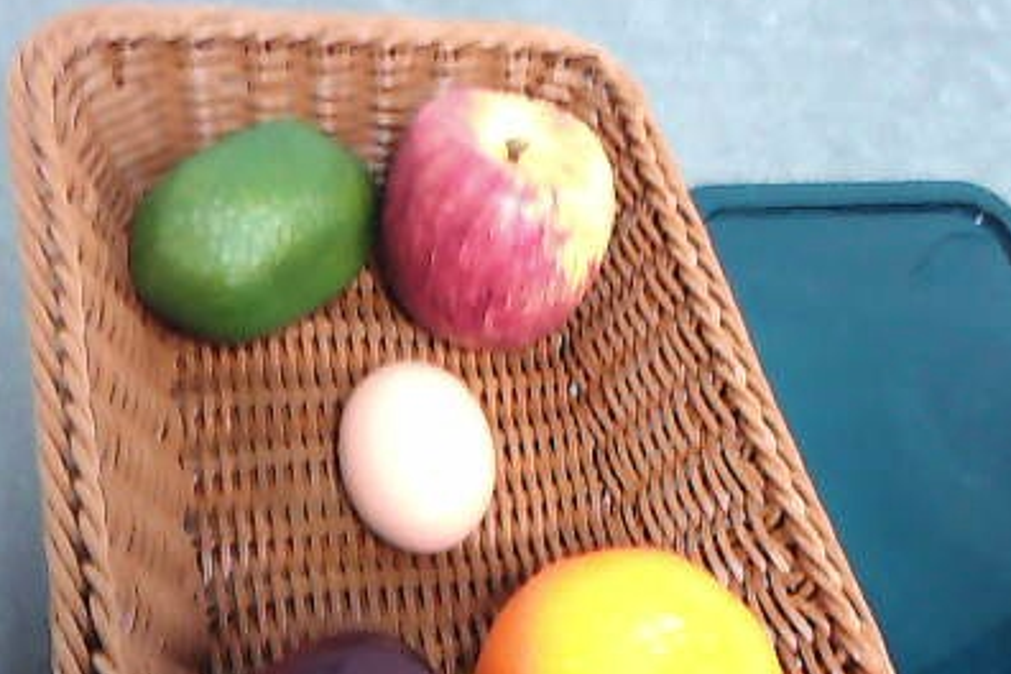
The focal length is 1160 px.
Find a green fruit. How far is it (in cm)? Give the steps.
Location: (254, 228)
Endpoints: (139, 294), (369, 168)
Apparent size = √((369 − 139)² + (294 − 168)²) = 262 px
True size ≈ 7.8 cm
Distance from the camera = focal length × true size / apparent size = 1160 × 7.8 / 262 = 34.5 cm
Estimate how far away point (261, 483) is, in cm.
34.1
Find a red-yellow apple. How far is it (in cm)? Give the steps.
Location: (496, 213)
Endpoints: (456, 341), (532, 97)
Apparent size = √((532 − 456)² + (341 − 97)²) = 256 px
True size ≈ 7.7 cm
Distance from the camera = focal length × true size / apparent size = 1160 × 7.7 / 256 = 34.9 cm
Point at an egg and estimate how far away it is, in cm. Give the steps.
Location: (417, 458)
Endpoints: (417, 361), (417, 552)
Apparent size = 552 − 361 = 191 px
True size ≈ 5.6 cm
Distance from the camera = focal length × true size / apparent size = 1160 × 5.6 / 191 = 34.0 cm
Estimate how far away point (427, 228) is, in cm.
33.8
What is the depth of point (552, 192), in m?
0.33
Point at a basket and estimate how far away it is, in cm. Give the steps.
Location: (98, 389)
Endpoints: (38, 429), (781, 424)
Apparent size = √((781 − 38)² + (429 − 424)²) = 743 px
True size ≈ 19.7 cm
Distance from the camera = focal length × true size / apparent size = 1160 × 19.7 / 743 = 30.8 cm
